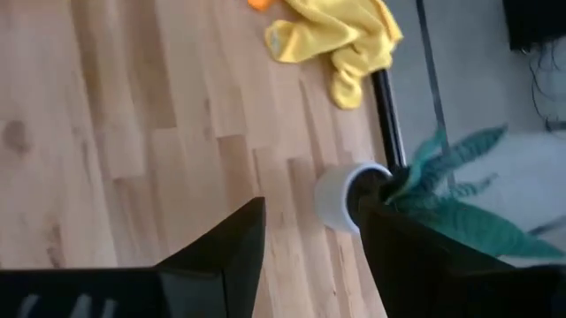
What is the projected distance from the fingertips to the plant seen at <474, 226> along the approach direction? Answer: 16.4 cm
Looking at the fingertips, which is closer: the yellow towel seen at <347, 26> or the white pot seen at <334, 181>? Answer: The white pot
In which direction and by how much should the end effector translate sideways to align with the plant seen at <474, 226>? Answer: Right: 18.8 cm
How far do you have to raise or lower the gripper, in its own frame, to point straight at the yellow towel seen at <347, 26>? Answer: Up: 8.9 cm
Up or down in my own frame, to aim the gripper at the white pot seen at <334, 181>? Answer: Down
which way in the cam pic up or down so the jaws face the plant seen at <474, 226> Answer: Down
